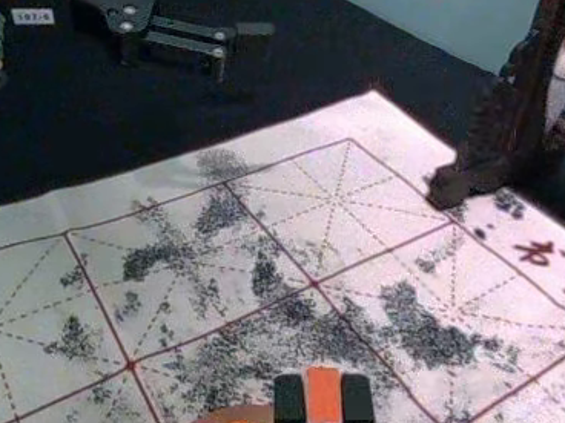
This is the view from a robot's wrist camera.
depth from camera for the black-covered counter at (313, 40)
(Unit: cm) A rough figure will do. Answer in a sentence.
The black-covered counter at (313, 40) has a depth from the camera of 53cm.
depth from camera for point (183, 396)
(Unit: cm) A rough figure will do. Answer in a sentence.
Point (183, 396) has a depth from the camera of 26cm.
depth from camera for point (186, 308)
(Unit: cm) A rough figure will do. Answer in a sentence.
Point (186, 308) has a depth from the camera of 29cm.
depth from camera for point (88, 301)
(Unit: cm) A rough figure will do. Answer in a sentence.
Point (88, 301) has a depth from the camera of 30cm.
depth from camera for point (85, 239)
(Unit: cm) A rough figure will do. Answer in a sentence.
Point (85, 239) has a depth from the camera of 33cm.
